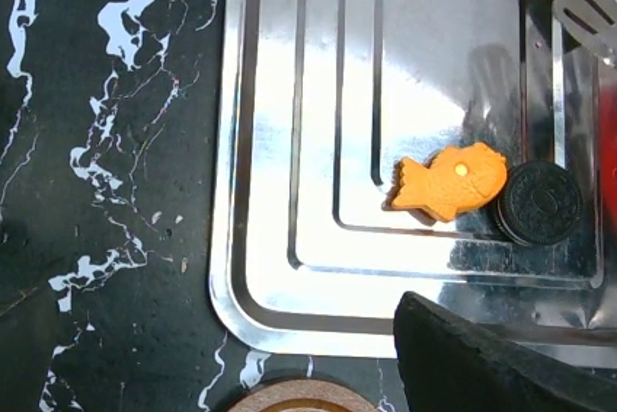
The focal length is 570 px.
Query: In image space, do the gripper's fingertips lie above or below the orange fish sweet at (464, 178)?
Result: In the picture, the gripper's fingertips are below the orange fish sweet at (464, 178).
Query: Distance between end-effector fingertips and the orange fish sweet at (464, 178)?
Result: Measured from the fingertips, the orange fish sweet at (464, 178) is 19.6cm away.
